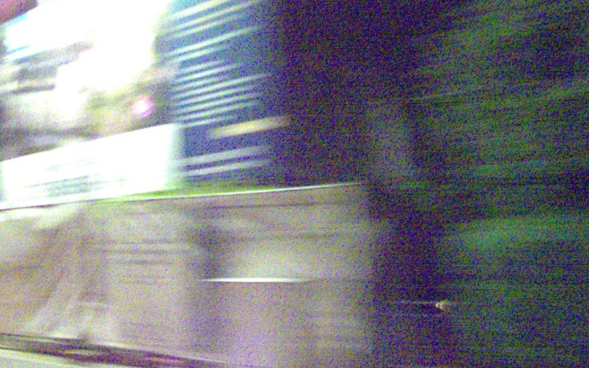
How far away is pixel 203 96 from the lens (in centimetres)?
803

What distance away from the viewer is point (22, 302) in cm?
855

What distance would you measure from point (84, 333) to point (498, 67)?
17.4 ft

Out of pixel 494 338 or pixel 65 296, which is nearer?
pixel 494 338

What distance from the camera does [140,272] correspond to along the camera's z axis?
763 centimetres

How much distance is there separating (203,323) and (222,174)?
1718 mm

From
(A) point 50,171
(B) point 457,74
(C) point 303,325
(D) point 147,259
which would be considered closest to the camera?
(C) point 303,325

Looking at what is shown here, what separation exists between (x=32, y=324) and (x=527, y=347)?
19.2ft

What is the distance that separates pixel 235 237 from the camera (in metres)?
7.04

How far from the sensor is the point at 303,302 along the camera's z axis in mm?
6520

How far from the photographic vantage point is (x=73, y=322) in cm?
797

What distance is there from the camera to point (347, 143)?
1379 cm

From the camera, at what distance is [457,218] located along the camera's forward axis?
326 inches

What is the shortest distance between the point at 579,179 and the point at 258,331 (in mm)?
3011

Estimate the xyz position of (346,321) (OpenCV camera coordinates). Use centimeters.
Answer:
(45, 122, 630)

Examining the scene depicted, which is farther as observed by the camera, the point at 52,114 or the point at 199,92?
the point at 52,114

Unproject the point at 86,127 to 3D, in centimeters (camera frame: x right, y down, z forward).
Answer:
(-283, -78, 897)

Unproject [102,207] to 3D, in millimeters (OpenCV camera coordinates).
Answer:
(-2357, 271, 8043)

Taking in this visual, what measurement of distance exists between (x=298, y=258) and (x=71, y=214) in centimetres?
328

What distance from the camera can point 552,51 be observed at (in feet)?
21.2

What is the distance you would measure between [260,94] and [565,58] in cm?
287

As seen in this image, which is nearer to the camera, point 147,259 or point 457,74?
point 457,74

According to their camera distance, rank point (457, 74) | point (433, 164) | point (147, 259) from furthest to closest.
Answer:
point (433, 164) > point (147, 259) > point (457, 74)
